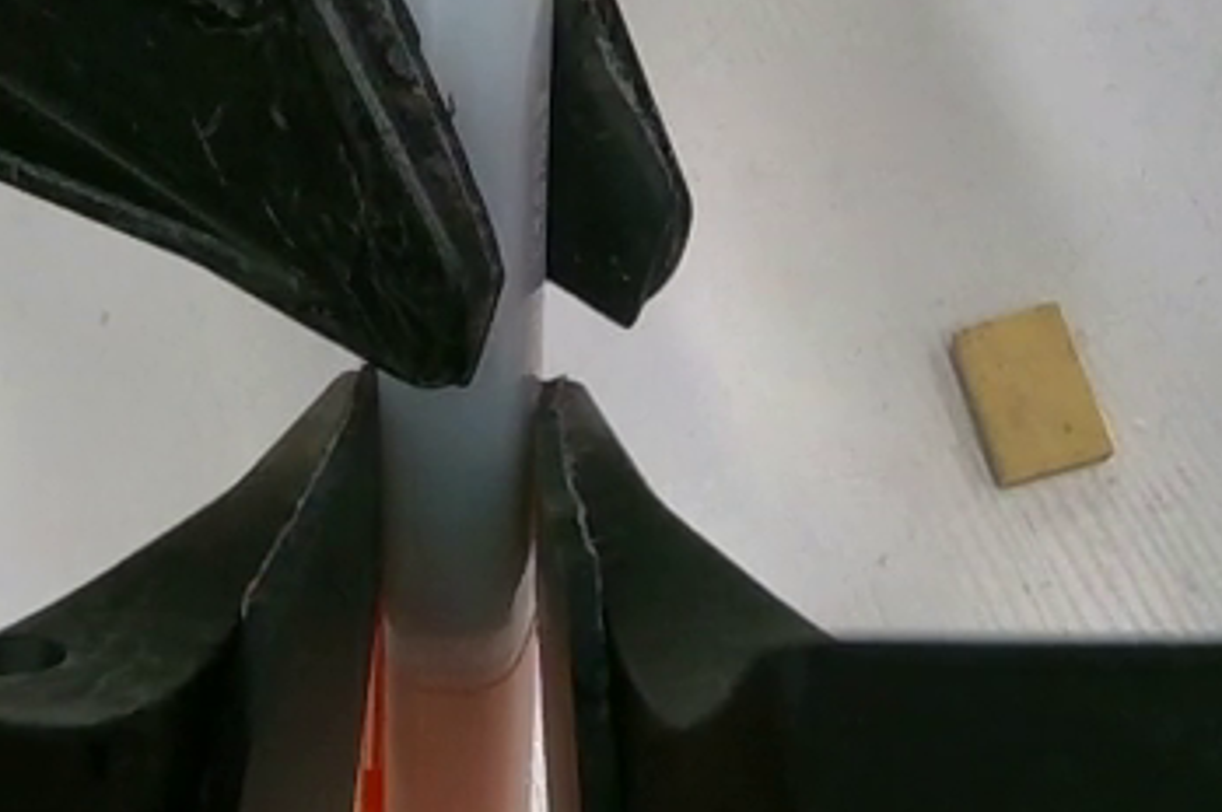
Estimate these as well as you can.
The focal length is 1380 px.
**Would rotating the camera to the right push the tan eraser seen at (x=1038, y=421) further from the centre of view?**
No

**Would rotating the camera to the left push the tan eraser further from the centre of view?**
Yes

